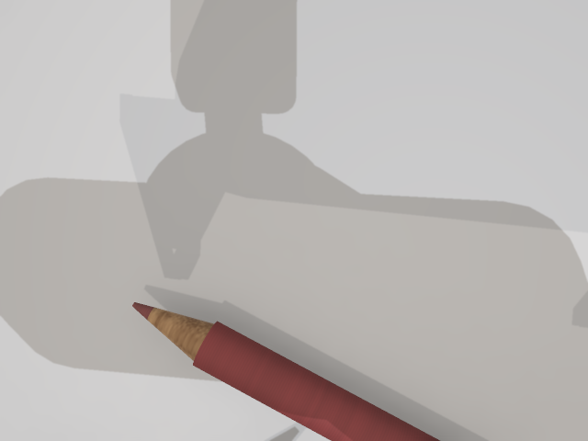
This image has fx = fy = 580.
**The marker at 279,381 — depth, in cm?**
14.9 cm.

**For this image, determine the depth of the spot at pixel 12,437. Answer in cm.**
17.4 cm.

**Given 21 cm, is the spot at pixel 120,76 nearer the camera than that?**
Yes.

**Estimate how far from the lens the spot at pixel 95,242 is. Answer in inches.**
6.6 in.

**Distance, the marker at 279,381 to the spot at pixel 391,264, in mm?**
43 mm.

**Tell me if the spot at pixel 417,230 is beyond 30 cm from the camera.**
No.

